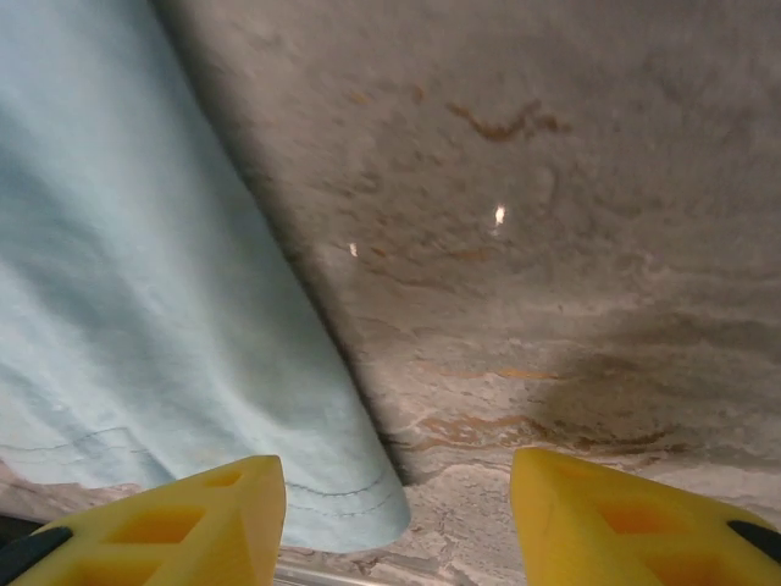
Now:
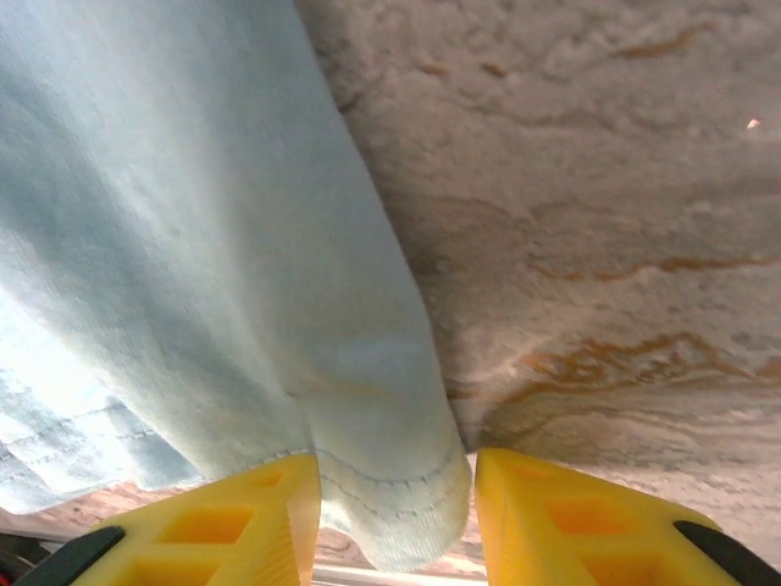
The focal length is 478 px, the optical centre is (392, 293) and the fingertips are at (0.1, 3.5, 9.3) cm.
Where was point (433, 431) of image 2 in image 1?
[365, 461]
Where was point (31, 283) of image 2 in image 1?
[77, 355]
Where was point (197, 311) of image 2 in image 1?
[189, 378]
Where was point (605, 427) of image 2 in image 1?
[486, 475]
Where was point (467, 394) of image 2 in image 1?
[389, 442]
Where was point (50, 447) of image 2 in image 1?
[81, 453]
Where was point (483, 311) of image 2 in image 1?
[392, 388]
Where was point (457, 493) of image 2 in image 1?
[387, 504]
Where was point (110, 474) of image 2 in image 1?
[124, 478]
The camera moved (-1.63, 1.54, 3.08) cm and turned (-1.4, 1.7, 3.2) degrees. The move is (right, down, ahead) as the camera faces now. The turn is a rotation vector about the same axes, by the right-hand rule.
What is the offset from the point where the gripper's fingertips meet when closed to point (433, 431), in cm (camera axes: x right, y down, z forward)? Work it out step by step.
In image 1: (365, 461)
Lens distortion: small
Without the rotation = (365, 461) rotated by (1.4, -1.7, -3.2) degrees = (360, 450)
Shift in x = 360 - 433 = -73 px
Pixels from centre = 360 - 392 = -32 px
Depth = (focal length * move right - pixels from centre * move ahead) / shift = (478 * (-1.63) - (-32) * 3.08) / (-73) = (-779.14 - (-98.56)) / (-73) = -680.58 / (-73) = 9.3 cm
Right of the camera = (x - centre x) * depth / focal length = (433 - 392) * 9.3 / 478 = 0.8 cm
Down from the camera = (y - centre y) * depth / focal length = (431 - 293) * 9.3 / 478 = 2.7 cm
From the fingertips = (right, down, depth) - fingertips = (0.8, 2.7, 9.3) - (0.1, 3.5, 9.3) = (0.7, -0.8, 0.0) cm
Would the fingertips close on that exact spot? yes
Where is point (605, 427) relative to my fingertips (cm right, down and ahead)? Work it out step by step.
In image 1: (486, 475)
Lens distortion: small
Without the rotation = (486, 475) rotated by (1.4, -1.7, -3.2) degrees = (480, 456)
Shift in x = 480 - 605 = -125 px
Pixels from centre = 480 - 392 = 88 px
Depth = (focal length * move right - pixels from centre * move ahead) / shift = (478 * (-1.63) - 88 * 3.08) / (-125) = (-779.14 - 271.04) / (-125) = -1050.18 / (-125) = 8.4 cm
Right of the camera = (x - centre x) * depth / focal length = (605 - 392) * 8.4 / 478 = 3.7 cm
Down from the camera = (y - centre y) * depth / focal length = (427 - 293) * 8.4 / 478 = 2.4 cm
From the fingertips = (right, down, depth) - fingertips = (3.7, 2.4, 8.4) - (0.1, 3.5, 9.3) = (3.6, -1.1, -0.9) cm
Would the fingertips close on that exact spot? maybe
